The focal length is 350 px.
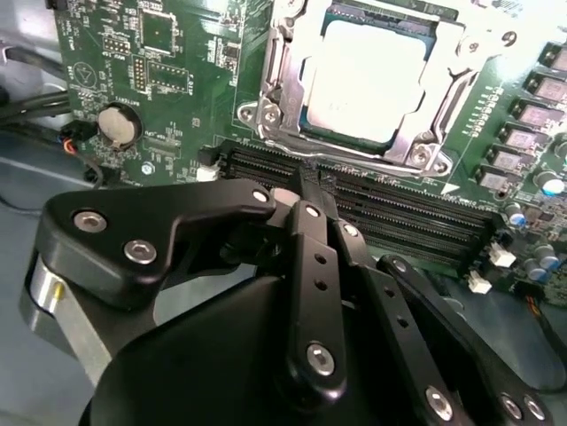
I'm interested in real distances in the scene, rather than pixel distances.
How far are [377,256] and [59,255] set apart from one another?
0.163m

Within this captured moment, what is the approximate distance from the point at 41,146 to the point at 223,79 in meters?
0.144

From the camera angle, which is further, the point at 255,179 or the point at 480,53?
the point at 255,179

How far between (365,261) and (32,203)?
17.6cm

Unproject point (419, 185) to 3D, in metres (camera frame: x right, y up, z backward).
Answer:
(0.067, 0.013, -0.170)

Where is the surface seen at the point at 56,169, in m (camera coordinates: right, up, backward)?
(-0.136, 0.025, -0.210)

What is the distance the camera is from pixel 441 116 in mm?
144

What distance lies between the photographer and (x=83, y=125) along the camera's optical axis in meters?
0.187

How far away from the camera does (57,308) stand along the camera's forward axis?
0.073 meters

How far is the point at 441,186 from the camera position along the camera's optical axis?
0.168m

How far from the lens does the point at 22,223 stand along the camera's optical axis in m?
0.174

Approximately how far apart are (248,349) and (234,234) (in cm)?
4.4

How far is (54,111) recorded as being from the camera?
0.657 ft

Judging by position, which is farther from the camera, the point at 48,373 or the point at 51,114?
the point at 51,114

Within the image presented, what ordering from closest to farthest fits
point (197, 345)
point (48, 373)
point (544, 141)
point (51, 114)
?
point (197, 345) → point (48, 373) → point (544, 141) → point (51, 114)

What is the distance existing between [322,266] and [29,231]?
15.7 centimetres

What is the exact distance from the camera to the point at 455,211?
17.2cm

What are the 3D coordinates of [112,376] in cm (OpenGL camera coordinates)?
(-2.6, -2.5, -5.3)

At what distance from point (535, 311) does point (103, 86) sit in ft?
0.821

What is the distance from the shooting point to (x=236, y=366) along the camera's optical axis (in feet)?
0.206

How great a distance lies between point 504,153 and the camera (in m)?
0.146

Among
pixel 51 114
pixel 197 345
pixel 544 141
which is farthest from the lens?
pixel 51 114
